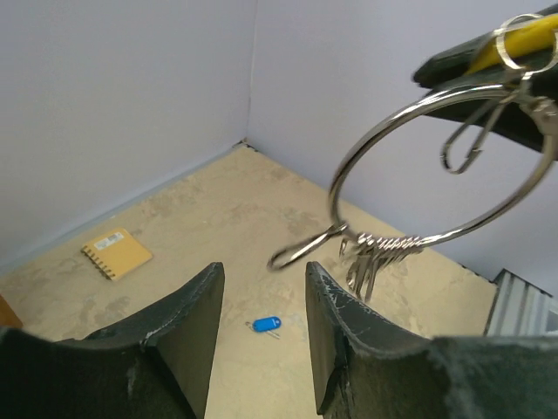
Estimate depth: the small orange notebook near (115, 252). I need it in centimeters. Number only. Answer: 61.8
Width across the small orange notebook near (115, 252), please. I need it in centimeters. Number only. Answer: 8.4
